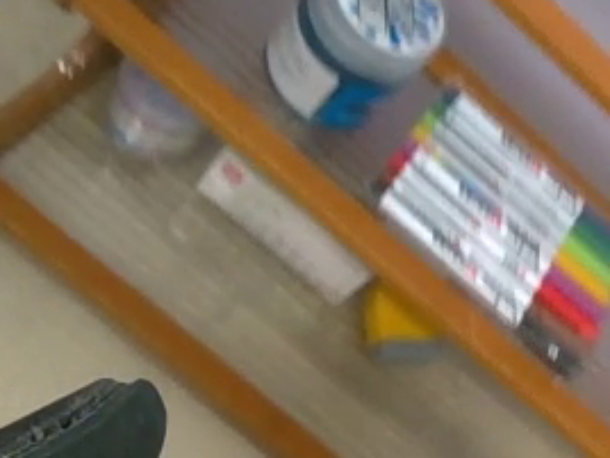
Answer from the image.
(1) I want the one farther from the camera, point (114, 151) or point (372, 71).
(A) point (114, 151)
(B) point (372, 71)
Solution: A
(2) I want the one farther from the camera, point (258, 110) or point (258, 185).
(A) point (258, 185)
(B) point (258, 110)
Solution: A
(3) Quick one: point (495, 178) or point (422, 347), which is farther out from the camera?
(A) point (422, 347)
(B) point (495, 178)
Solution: A
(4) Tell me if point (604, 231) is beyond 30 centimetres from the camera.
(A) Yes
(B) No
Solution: A
